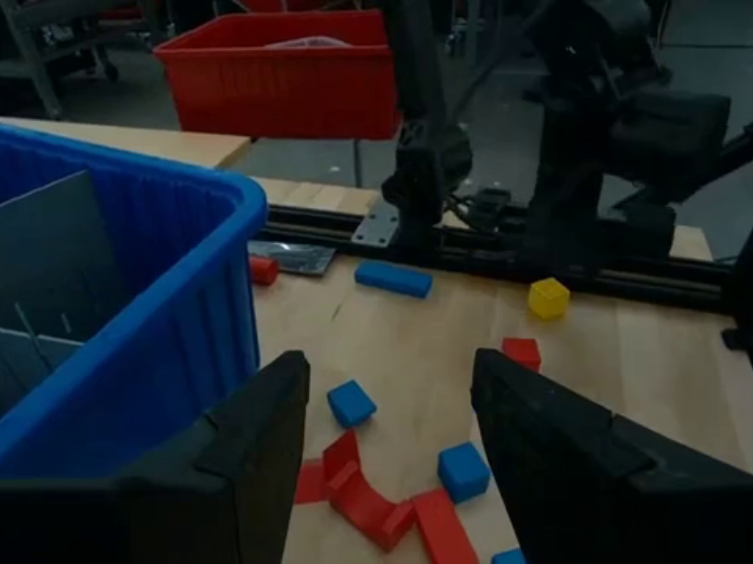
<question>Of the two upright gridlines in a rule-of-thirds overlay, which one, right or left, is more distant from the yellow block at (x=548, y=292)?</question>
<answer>Left.</answer>
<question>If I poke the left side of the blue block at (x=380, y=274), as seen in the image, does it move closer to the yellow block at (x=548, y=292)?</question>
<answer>Yes.</answer>
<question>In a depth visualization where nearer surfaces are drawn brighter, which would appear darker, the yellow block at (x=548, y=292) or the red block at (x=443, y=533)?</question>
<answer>The yellow block.</answer>
